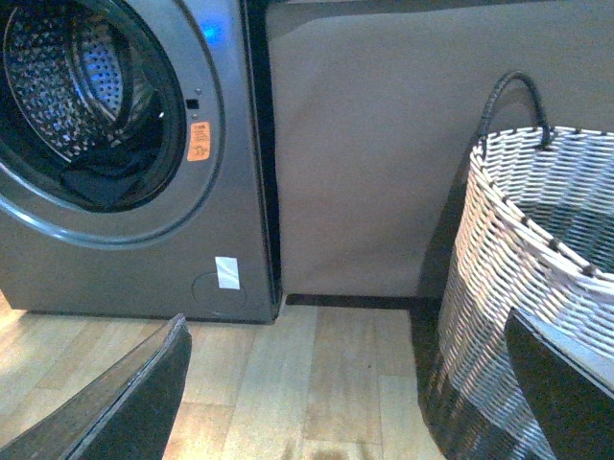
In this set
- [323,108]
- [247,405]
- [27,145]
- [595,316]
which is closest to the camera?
[595,316]

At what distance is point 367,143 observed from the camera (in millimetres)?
564

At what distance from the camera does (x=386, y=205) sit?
0.617m

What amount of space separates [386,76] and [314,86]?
10.1 centimetres

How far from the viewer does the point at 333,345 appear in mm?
751

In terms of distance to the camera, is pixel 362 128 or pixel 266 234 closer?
pixel 362 128

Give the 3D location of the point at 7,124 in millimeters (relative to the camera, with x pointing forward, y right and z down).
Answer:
(708, -561, -207)

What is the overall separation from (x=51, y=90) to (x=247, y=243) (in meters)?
0.533

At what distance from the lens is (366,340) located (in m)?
0.760

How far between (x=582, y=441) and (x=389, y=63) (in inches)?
19.91

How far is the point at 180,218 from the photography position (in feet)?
2.190

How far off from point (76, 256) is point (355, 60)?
0.623 m

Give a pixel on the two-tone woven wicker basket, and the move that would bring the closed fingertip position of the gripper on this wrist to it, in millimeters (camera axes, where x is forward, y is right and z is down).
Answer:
(537, 278), offset (257, 210, 19)

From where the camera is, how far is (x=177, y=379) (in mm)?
91

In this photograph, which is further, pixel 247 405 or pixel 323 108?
pixel 247 405

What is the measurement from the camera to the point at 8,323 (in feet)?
2.687

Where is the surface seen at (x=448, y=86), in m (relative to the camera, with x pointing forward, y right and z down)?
(0.504, 0.187, -0.196)

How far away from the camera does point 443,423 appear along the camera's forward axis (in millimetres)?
580
